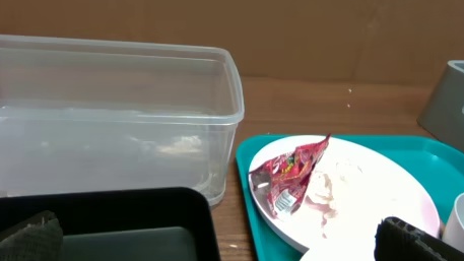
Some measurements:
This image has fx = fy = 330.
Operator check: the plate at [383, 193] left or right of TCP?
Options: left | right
right
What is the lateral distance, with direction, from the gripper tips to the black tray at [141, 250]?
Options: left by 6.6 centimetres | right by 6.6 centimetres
left by 6.6 centimetres
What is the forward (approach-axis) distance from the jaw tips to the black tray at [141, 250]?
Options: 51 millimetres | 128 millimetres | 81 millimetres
128 millimetres
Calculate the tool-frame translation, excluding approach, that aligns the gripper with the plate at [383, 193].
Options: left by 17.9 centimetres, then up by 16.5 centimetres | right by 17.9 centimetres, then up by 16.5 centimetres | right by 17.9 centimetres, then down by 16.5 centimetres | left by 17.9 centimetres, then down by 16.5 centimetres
right by 17.9 centimetres, then down by 16.5 centimetres
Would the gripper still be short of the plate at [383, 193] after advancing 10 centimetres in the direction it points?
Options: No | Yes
Yes
